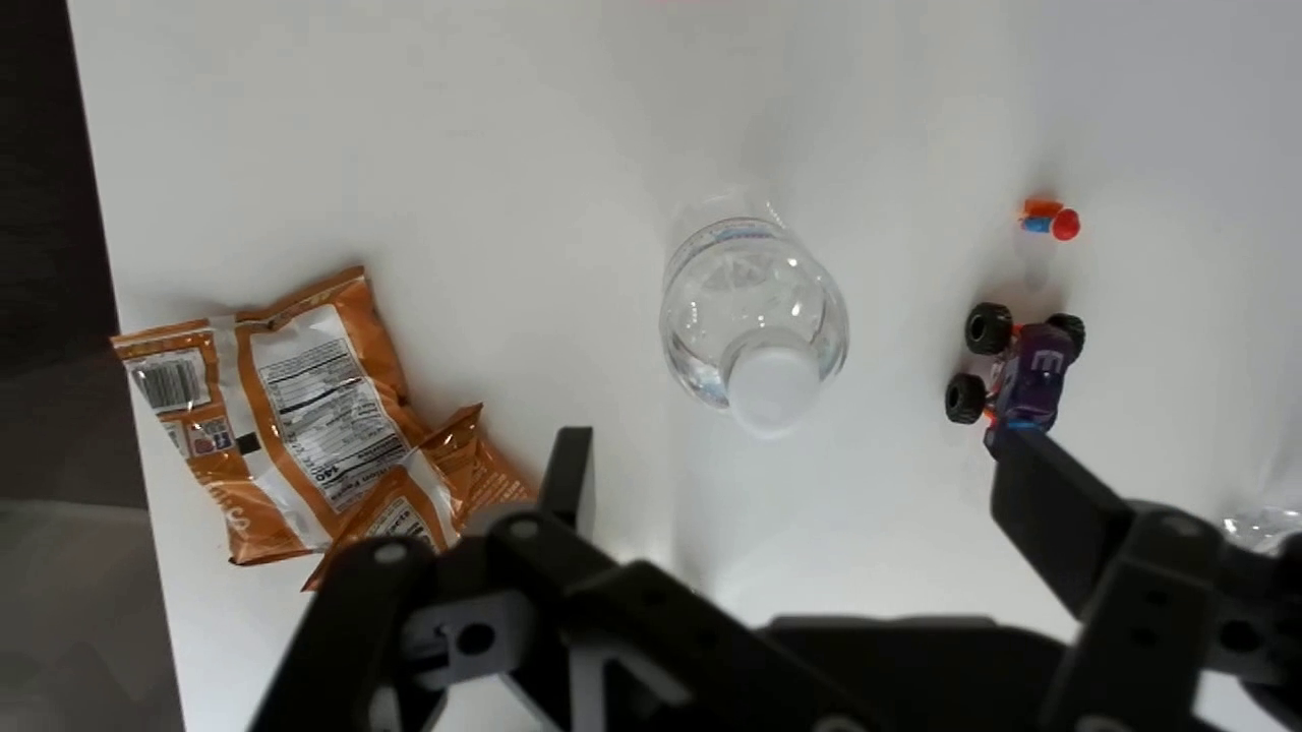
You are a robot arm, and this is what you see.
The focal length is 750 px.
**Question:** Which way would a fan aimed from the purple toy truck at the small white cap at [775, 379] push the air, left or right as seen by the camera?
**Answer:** left

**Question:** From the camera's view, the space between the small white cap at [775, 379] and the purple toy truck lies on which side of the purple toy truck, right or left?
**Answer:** left

